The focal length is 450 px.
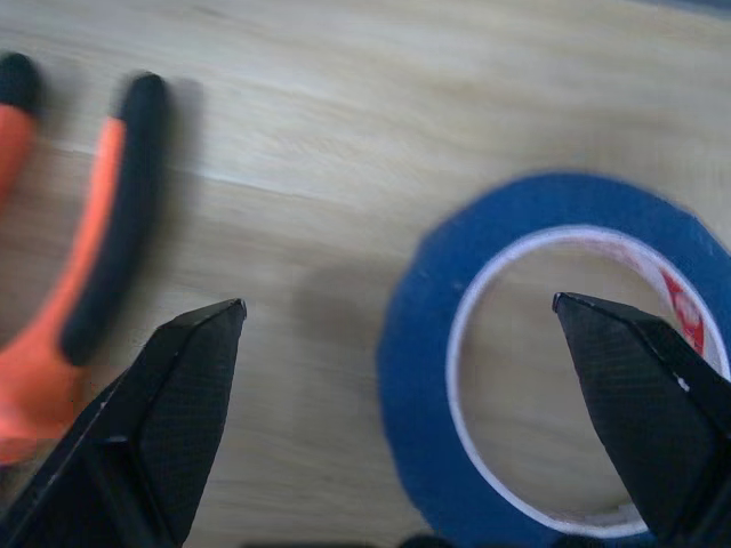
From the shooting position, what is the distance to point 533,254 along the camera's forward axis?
5.31 inches

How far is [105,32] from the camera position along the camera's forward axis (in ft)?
0.45

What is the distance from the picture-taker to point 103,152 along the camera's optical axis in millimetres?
117

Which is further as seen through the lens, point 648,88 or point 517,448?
point 648,88

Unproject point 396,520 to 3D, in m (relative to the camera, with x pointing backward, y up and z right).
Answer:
(-0.112, -0.061, 0.009)

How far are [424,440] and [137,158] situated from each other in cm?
10.5

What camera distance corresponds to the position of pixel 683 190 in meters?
0.14

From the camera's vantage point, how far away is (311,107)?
140mm

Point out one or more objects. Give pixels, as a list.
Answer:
- blue tape (538, 376)

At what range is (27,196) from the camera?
0.12 m

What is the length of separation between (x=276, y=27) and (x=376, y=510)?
14.6 cm

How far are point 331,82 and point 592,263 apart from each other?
0.322 feet

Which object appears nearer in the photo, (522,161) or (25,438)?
(25,438)

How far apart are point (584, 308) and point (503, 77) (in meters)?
0.09

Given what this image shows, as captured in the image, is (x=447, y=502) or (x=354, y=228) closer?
(x=447, y=502)

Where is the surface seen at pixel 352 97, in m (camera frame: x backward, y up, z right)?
(-0.142, 0.056, -0.002)

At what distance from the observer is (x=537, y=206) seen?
0.13 m

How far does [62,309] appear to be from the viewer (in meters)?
0.10
